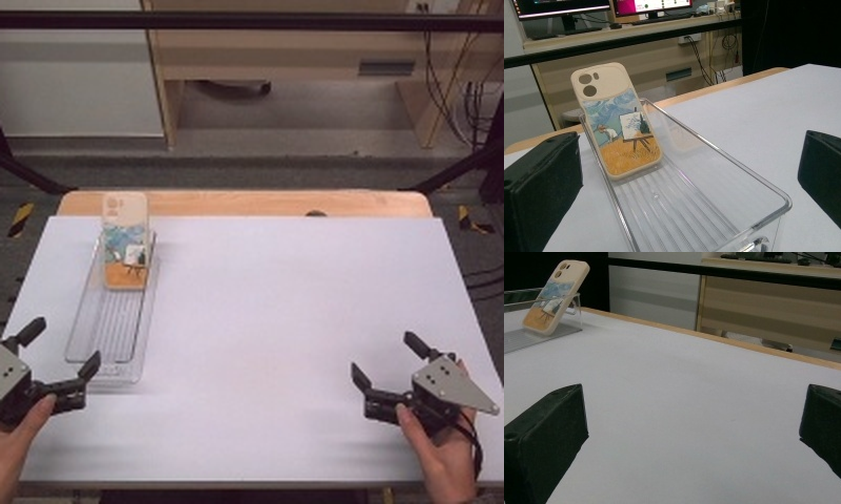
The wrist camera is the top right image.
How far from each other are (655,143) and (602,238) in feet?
0.428

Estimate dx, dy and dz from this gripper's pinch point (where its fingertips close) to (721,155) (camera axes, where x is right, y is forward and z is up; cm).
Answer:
(3.6, 8.4, -1.8)

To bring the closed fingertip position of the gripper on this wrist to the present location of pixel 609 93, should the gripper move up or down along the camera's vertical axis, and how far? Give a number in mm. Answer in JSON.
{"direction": "up", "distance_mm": 53}

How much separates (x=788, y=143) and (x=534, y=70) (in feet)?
4.398

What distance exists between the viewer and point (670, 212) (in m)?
0.237

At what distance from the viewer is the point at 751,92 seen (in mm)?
525

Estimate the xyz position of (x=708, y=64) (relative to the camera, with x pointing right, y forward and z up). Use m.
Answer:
(0.280, 1.785, 0.478)

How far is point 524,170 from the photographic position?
0.203 ft

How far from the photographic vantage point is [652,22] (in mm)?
1632

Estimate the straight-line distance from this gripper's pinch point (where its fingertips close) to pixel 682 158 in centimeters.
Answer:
18.1

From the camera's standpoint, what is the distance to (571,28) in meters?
1.666

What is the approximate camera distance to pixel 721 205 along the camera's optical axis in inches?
9.43

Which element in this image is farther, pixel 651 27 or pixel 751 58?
pixel 751 58

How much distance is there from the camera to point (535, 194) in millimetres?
62

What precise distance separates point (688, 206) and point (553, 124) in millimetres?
1348

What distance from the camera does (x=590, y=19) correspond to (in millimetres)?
1866

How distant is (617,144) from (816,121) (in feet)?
1.040

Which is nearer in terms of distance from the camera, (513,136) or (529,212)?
(529,212)

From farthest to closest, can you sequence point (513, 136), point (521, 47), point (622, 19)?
point (622, 19)
point (513, 136)
point (521, 47)

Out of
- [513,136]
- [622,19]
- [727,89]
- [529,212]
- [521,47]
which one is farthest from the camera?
[622,19]

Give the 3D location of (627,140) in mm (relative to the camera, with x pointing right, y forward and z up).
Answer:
(-59, 299, -19)

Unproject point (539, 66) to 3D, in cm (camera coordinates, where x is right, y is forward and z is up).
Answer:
(-74.4, 124.3, 33.2)

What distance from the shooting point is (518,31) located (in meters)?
1.116

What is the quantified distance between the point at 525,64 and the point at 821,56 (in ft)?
4.599

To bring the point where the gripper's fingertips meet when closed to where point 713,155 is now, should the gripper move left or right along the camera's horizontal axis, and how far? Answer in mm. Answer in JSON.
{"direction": "right", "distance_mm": 32}

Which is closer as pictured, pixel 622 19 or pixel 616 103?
pixel 616 103

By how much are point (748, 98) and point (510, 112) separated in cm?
127.9
